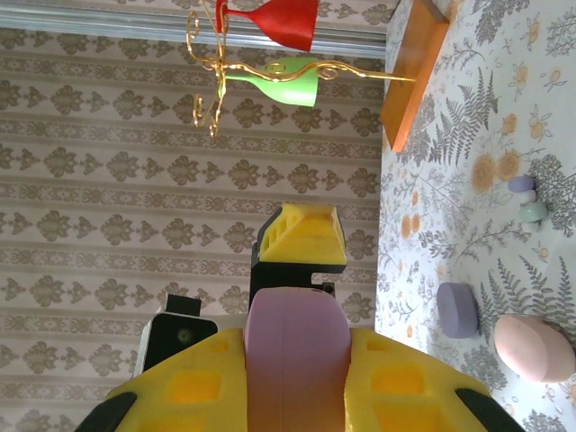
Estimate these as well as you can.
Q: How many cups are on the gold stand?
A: There are two cups on the gold stand.
Q: Hey, which is nearer the camera, the pink case at pixel (x=533, y=347) or pixel (x=55, y=233)?
A: pink case at pixel (x=533, y=347)
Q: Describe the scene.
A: A yellow and black gripper holds a smooth pinkish-purple object beside a table with a floral covering. On the table are some pastel-coloured objects and a gold stand with red and green cups. Patterned wallpaper covers the wall behind, and the view is turned sideways.
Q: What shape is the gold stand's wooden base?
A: Flat and rectangular
